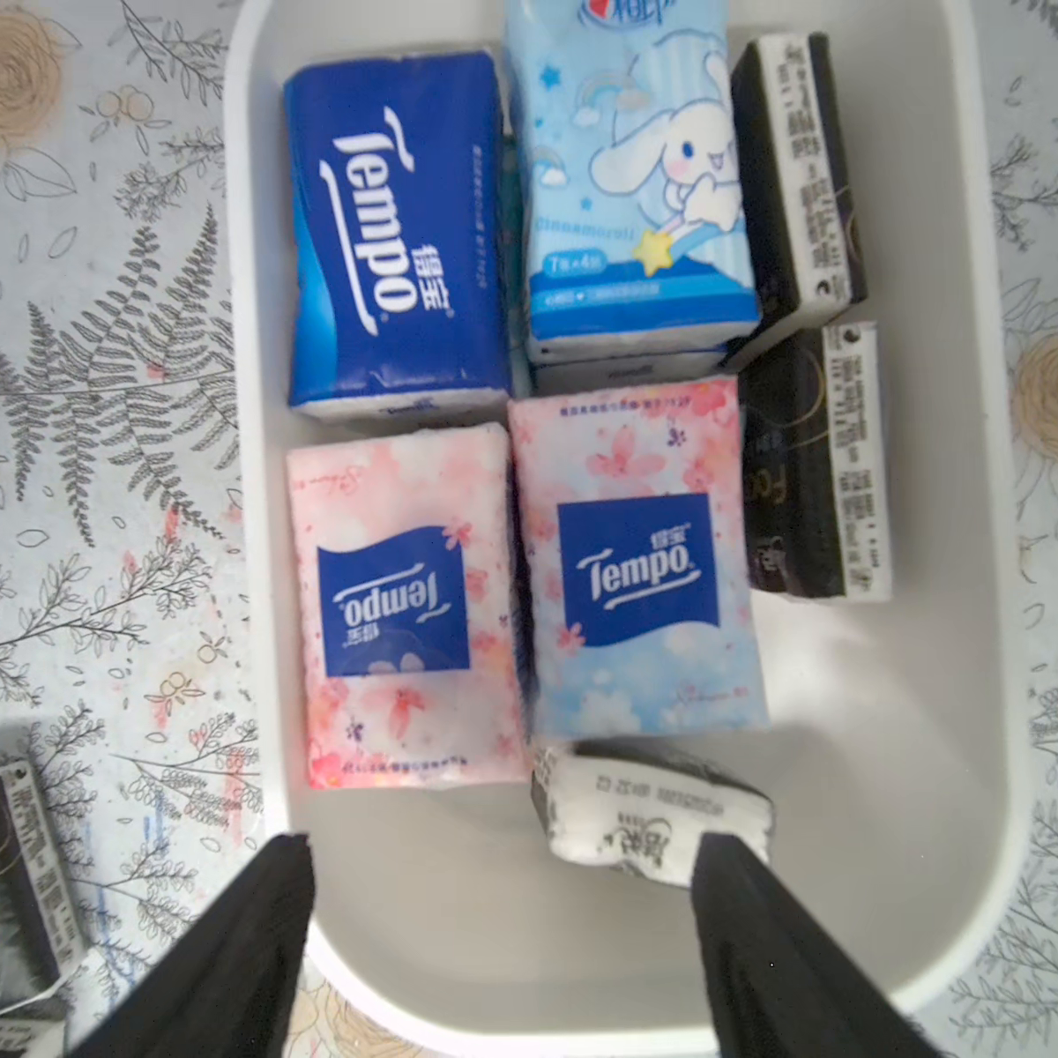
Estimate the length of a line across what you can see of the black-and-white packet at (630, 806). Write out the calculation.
Physical span ≈ 5.2 cm
Opposite edges: (532, 783), (773, 840)
Span in the image = sqrt((773 - 532)^2 + (840 - 783)^2) = 248 px
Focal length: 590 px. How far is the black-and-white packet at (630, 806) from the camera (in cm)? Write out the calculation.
Depth = focal length * physical span / span in the image = 590 * 5.2 / 248 = 12.4 cm
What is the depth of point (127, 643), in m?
0.195
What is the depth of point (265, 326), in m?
0.131
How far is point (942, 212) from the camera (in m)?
0.129
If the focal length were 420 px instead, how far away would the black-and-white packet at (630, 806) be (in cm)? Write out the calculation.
Depth = focal length * physical span / span in the image = 420 * 5.2 / 248 = 8.8 cm
